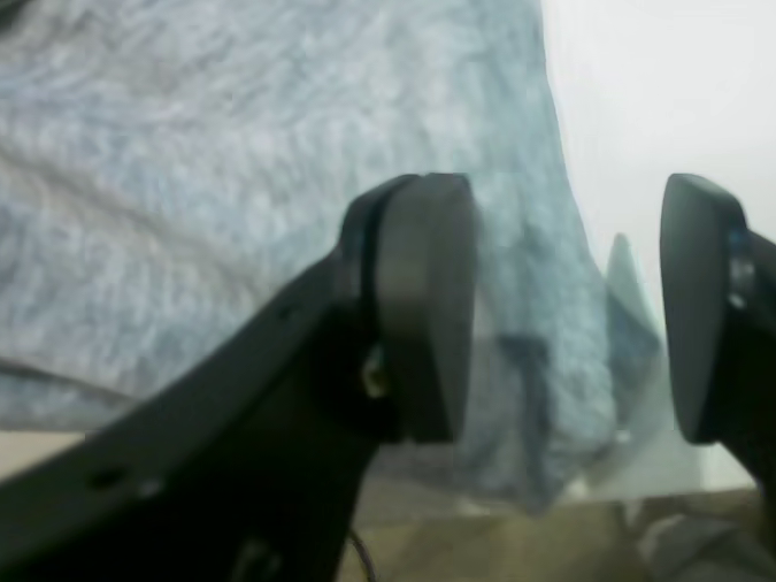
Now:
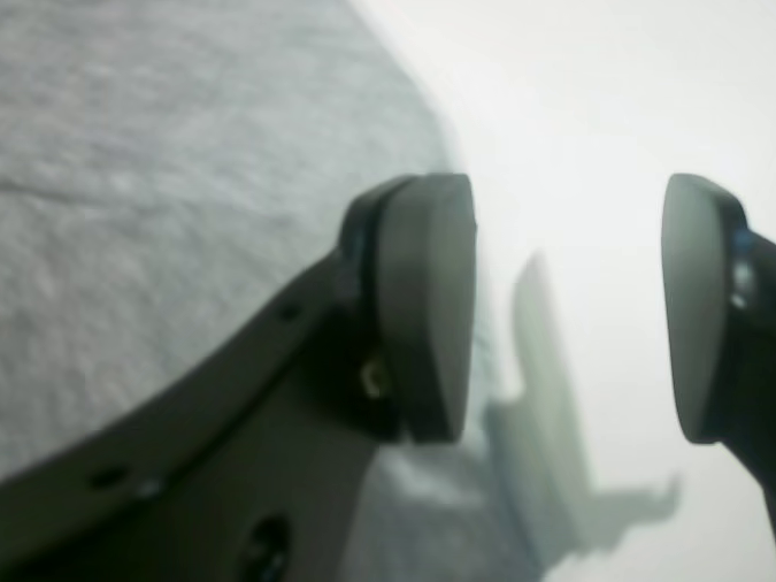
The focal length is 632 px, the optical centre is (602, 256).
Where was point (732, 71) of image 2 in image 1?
out of view
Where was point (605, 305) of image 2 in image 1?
out of view
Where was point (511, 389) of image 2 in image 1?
out of view
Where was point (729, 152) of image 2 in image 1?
out of view
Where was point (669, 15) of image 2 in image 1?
out of view
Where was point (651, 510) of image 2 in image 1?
out of view
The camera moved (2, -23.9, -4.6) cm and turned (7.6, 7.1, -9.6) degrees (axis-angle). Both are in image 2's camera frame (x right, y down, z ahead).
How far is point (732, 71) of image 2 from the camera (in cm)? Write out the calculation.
Same point in image 1: out of view, so can't triangulate
Depth by eye ≈ 22.3 cm
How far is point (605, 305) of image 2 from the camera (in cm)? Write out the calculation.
Same point in image 1: out of view, so can't triangulate
Depth by eye ≈ 20.9 cm
